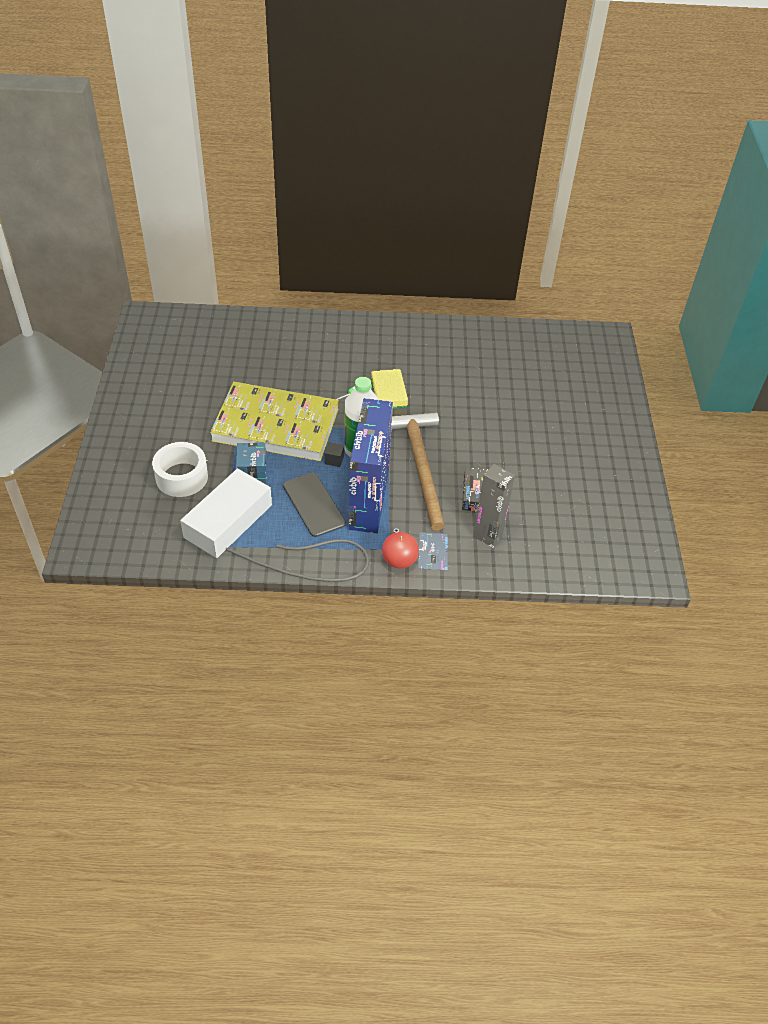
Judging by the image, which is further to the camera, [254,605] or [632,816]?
[254,605]

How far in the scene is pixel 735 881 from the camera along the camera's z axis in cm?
239.3

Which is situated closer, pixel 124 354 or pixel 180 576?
pixel 180 576

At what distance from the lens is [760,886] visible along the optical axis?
7.831ft

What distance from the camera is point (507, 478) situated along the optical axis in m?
1.762

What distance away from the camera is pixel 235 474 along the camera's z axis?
6.264ft

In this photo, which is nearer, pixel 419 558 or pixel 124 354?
pixel 419 558

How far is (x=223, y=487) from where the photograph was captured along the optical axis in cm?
188.7

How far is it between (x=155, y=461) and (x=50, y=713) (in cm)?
102.0

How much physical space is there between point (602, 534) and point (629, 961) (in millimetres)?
1049

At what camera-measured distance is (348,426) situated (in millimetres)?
1961

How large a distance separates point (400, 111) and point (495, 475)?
75.44 inches

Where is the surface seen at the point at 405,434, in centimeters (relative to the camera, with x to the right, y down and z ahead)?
(4.5, -16.1, 207.0)

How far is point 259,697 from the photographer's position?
2664 millimetres

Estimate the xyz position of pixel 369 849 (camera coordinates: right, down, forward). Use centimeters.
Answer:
(-3.5, 81.7, 240.9)

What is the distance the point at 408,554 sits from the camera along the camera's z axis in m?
1.804

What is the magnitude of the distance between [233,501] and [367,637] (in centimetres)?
103.2
